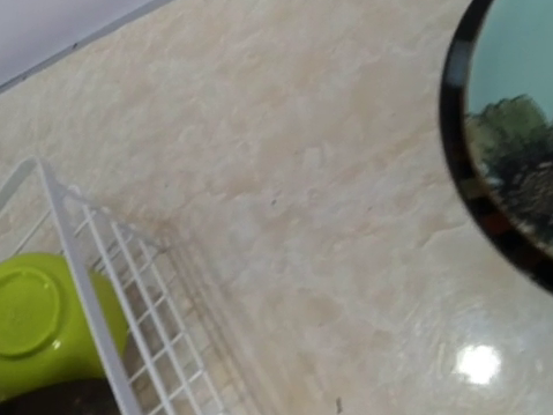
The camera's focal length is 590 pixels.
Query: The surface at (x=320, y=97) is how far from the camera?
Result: 38.7 centimetres.
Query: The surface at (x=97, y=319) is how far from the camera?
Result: 27.1 centimetres.
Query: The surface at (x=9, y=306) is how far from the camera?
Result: 34.1 centimetres.
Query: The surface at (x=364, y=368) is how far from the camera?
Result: 30.7 centimetres.
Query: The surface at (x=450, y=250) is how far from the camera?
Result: 30.2 centimetres.
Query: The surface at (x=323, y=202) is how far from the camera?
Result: 35.8 centimetres.
